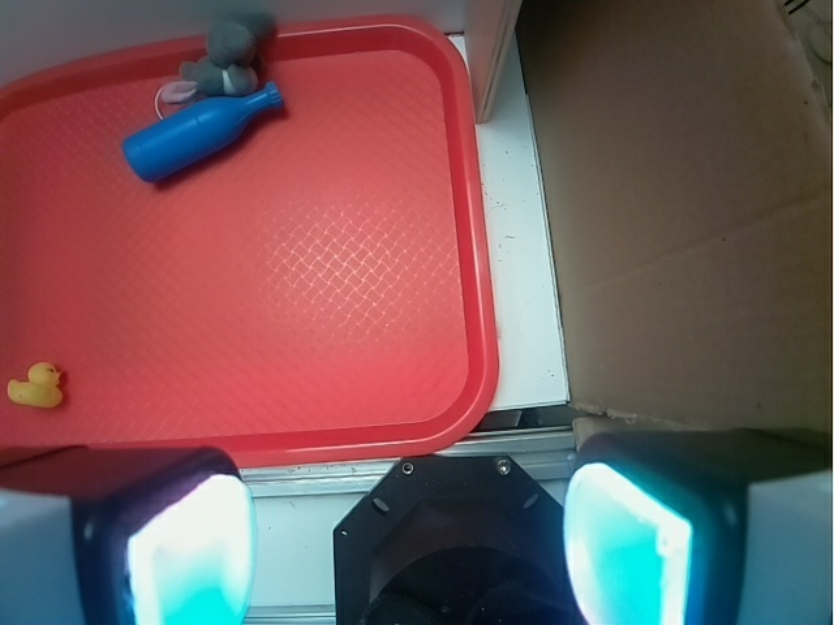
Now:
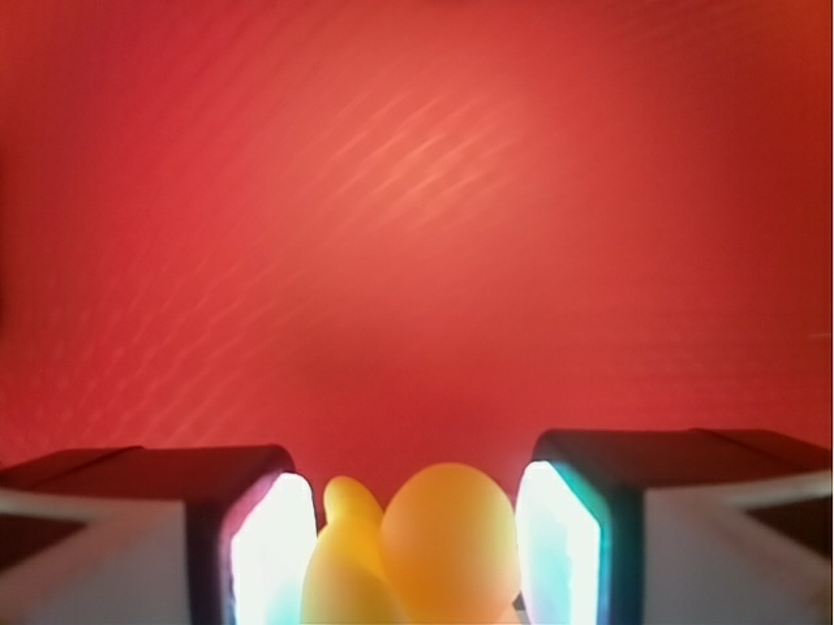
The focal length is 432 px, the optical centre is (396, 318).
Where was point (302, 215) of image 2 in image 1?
[81, 302]
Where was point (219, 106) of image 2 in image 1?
[47, 256]
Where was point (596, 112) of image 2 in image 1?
[218, 235]
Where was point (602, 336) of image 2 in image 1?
[235, 349]
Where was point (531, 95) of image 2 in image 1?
[185, 232]
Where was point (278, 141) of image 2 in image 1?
[71, 269]
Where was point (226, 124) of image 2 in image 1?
[49, 264]
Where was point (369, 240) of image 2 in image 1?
[112, 311]
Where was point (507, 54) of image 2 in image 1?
[172, 215]
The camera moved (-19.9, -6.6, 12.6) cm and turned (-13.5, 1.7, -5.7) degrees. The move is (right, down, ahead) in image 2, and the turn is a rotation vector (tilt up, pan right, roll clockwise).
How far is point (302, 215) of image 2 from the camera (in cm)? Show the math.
Match in image 1: (81, 302)
Lens distortion: too large to triangulate
Estimated depth ≈ 15.4 cm
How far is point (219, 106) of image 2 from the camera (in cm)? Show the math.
Match in image 1: (47, 256)
Lens distortion: too large to triangulate
Estimated depth ≈ 14.7 cm
